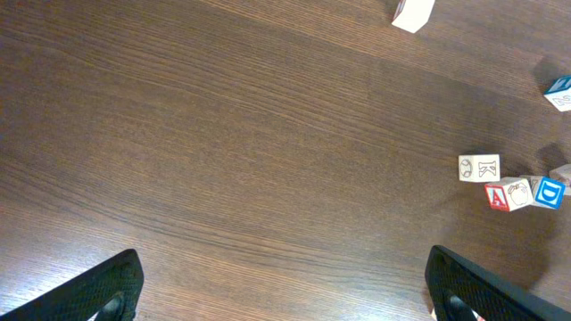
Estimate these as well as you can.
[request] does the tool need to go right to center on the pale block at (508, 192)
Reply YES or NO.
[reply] YES
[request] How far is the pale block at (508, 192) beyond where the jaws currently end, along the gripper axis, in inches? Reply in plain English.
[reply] The remaining forward travel before the fingers are even with the pale block at (508, 192) is 8.0 inches.
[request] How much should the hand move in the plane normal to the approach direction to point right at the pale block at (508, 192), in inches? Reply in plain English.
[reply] To center the pale block at (508, 192) on the tool axis, the gripper moves 9.9 inches to the right and 4.0 inches down.
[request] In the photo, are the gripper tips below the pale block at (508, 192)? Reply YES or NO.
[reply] YES.
